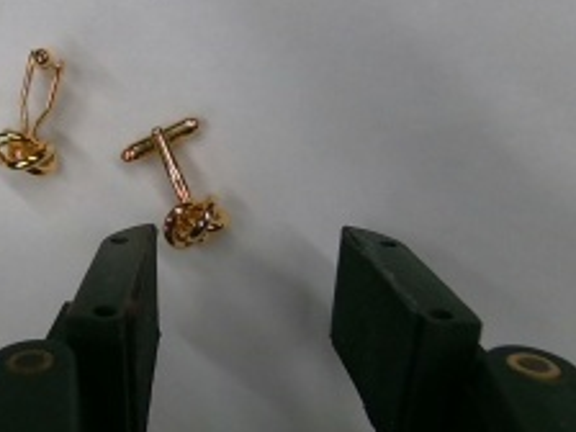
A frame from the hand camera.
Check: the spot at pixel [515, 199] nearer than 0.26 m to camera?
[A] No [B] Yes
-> [B] Yes
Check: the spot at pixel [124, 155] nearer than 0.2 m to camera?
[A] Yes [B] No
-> [A] Yes
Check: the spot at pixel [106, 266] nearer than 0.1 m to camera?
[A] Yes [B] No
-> [A] Yes
